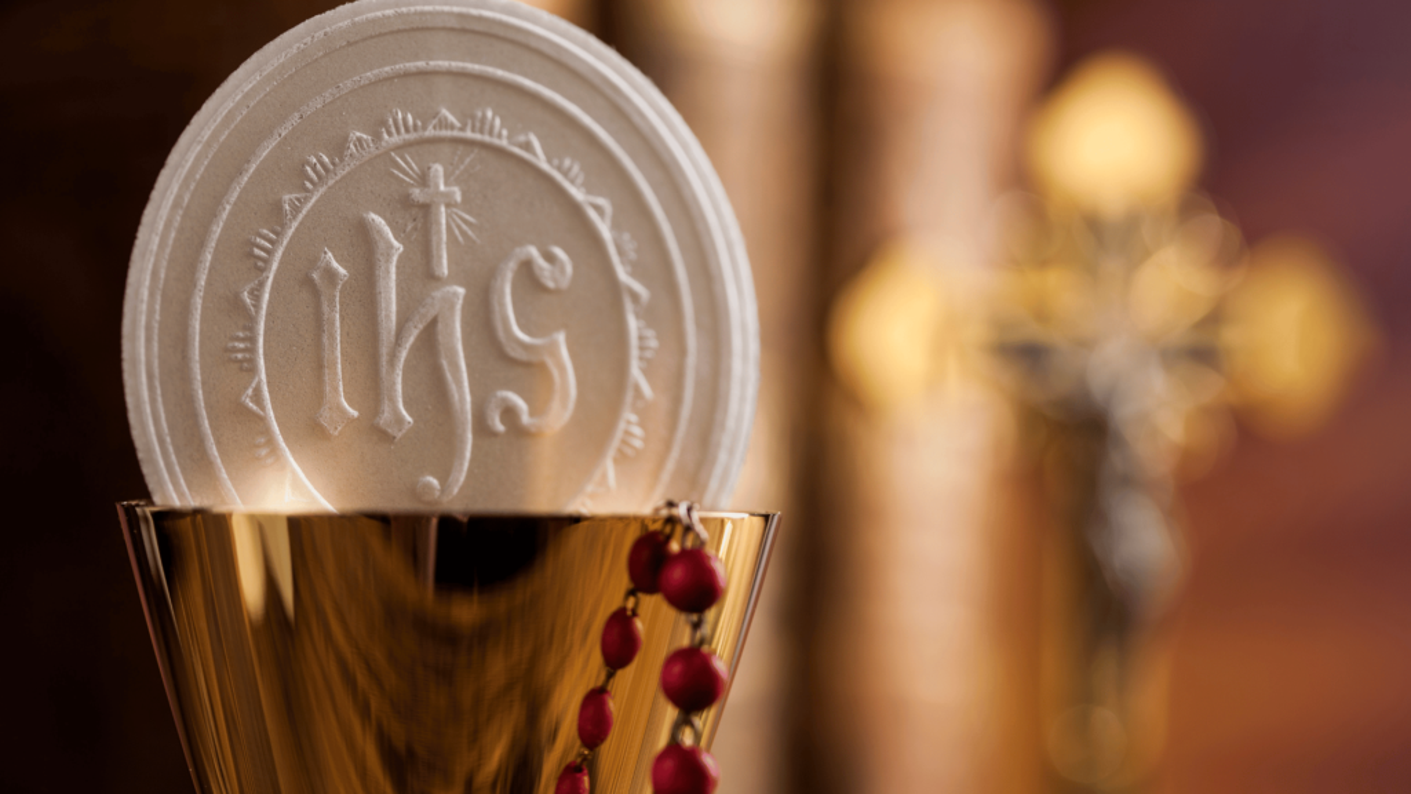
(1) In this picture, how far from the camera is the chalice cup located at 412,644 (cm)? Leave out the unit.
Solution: 15.5
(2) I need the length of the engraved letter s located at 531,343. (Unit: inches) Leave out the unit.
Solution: 0.9
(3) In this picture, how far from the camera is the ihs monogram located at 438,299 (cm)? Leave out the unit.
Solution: 17.2
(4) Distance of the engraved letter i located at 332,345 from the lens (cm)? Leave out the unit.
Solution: 16.9
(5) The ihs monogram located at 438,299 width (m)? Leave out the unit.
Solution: 0.048
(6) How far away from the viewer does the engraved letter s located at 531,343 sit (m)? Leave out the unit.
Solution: 0.175
